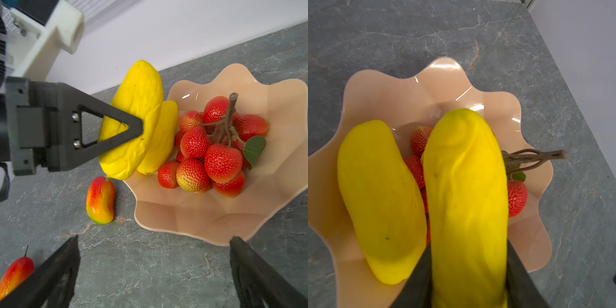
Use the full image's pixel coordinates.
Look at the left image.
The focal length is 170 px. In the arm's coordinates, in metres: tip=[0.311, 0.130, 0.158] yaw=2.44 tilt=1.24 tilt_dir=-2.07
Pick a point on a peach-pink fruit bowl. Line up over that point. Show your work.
Peach-pink fruit bowl: pixel (291, 160)
Going straight down, the gripper lands at: (217, 278)
Error right in the picture ≈ 0.107 m
Error up in the picture ≈ 0.084 m
Picture right, in the arm's axes = (cos(yaw), sin(yaw)) = (cos(2.44), sin(2.44)) = (-0.764, 0.645)
Picture up, in the arm's axes = (-sin(yaw), cos(yaw)) = (-0.645, -0.764)
Move = error right · picture right + error up · picture up = 0.107 · (-0.764, 0.645) + 0.084 · (-0.645, -0.764) = (-0.136, 0.005) m
Target = tip + move = (0.311, 0.130) + (-0.136, 0.005) = (0.175, 0.135) m
Distance to move = √((-0.136)² + 0.005²) = 0.136 m
Lined up already (within 0.02 m)? 0.136 ≥ 0.02, so no
